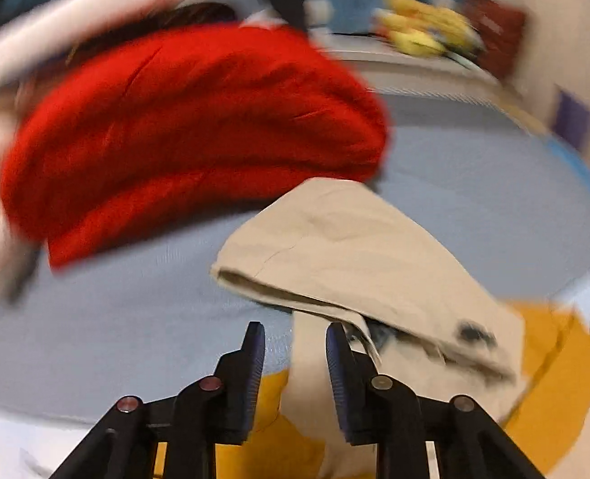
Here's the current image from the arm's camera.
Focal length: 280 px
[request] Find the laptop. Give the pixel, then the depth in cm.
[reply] I can't spot any laptop.
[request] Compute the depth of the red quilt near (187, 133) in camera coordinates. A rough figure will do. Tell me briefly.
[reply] 28 cm.
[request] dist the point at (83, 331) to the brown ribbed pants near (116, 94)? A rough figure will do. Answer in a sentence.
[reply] I don't see the brown ribbed pants anywhere in the frame.
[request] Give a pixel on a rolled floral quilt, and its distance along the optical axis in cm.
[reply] I can't spot any rolled floral quilt.
